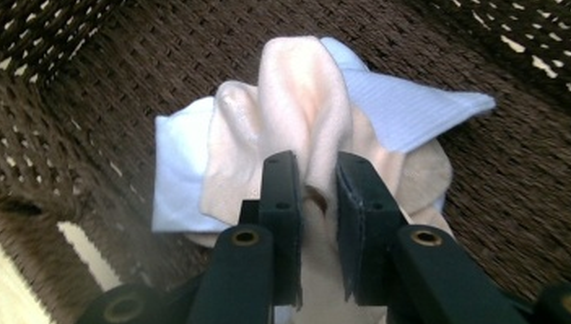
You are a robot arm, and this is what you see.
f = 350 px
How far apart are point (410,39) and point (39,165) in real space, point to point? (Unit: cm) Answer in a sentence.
The direct distance between point (410,39) and point (39,165) works out to 23.7 centimetres.

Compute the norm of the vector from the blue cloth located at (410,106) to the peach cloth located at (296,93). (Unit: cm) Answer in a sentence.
The blue cloth located at (410,106) and the peach cloth located at (296,93) sit about 8.3 centimetres from each other.

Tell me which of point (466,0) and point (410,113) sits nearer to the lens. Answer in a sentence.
In the depth comparison of point (466,0) and point (410,113), the closer one is point (410,113).

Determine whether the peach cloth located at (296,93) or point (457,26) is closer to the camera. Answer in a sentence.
Of point (457,26) and the peach cloth located at (296,93), the one nearer the lens is the peach cloth located at (296,93).

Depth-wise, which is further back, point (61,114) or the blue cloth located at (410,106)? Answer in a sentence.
Of point (61,114) and the blue cloth located at (410,106), the one sitting further away is point (61,114).

